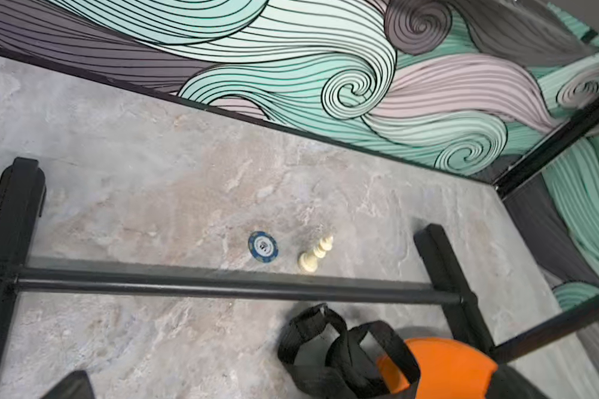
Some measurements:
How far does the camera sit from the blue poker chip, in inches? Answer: 20.0 inches
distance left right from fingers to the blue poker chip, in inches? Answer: left 1.3 inches
